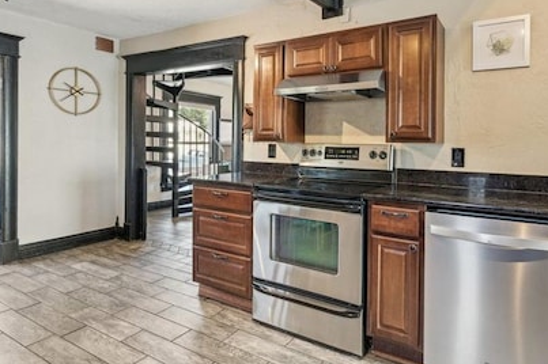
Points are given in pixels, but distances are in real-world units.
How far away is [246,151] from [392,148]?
1.47 meters

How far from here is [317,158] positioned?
2.93 metres

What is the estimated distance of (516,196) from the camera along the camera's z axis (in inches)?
82.2

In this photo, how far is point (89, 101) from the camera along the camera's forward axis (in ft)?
14.6

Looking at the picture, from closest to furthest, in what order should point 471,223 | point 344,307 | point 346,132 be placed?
1. point 471,223
2. point 344,307
3. point 346,132

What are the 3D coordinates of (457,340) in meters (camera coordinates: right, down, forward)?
(0.96, 0.81, 1.92)

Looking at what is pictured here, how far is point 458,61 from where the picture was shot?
2.39 m

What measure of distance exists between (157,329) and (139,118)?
2796 mm

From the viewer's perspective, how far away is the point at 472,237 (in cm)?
179

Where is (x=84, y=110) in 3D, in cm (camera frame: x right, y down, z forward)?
(-220, -86, 444)

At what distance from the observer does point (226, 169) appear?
631cm

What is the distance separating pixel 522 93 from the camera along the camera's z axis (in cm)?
220

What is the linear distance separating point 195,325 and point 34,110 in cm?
296

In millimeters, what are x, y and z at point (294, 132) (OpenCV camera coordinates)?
(183, -432, 3076)

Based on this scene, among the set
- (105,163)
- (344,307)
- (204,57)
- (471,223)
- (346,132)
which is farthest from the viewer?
(105,163)

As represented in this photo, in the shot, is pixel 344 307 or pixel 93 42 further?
pixel 93 42

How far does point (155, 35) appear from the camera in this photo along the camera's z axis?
14.0 feet

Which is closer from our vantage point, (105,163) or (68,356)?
(68,356)

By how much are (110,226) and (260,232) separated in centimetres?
293

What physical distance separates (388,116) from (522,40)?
3.19 feet

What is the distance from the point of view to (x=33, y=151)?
4.07 meters

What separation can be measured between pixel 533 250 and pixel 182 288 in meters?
2.61

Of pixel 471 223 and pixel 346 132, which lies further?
pixel 346 132
